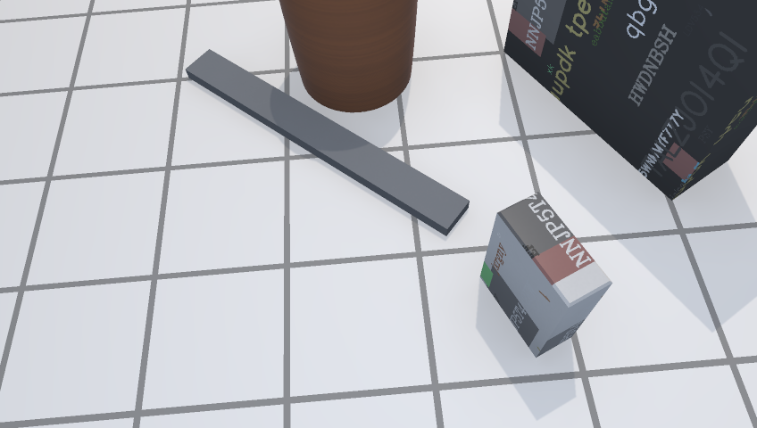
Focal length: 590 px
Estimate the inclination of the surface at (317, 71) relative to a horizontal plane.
87°
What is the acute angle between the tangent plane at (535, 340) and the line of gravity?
0°
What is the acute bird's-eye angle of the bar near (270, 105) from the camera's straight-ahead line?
49°
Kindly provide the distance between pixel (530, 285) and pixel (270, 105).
151 mm
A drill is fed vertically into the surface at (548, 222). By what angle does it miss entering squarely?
0°
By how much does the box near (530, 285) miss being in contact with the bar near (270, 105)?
22 mm
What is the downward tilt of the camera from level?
60°
